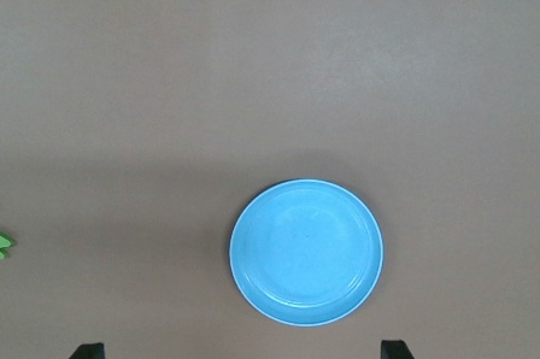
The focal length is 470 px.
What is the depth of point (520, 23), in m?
0.574
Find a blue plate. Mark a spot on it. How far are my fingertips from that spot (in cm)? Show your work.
Where the fingertips would meet: pixel (243, 350), depth ≈ 16.4 cm
Blue plate: pixel (307, 247), depth ≈ 61.9 cm
Forward = object depth − fingertip depth = 61.9 − 16.4 = 45.5 cm
Right of the fingertips ≈ 5.6 cm
Down from the fingertips ≈ 2.9 cm
Distance = √(forward² + right² + down²) = √(45.5² + 5.6² + 2.9²) = 45.9 cm
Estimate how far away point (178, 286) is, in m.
0.633
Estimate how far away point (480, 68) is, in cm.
58.3
